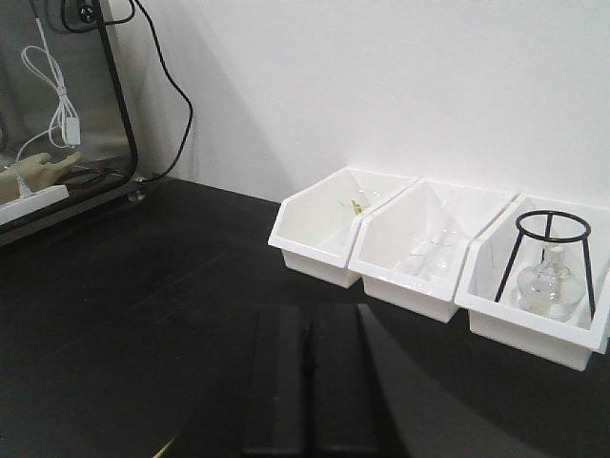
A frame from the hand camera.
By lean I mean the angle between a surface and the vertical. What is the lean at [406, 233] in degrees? 4°
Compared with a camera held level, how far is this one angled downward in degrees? 26°
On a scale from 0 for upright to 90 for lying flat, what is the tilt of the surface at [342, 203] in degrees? 10°
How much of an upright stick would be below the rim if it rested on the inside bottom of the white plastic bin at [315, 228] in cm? 9.6 cm
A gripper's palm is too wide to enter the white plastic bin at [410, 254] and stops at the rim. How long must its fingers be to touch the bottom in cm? 10.0 cm
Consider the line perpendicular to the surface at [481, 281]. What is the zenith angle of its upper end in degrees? 82°
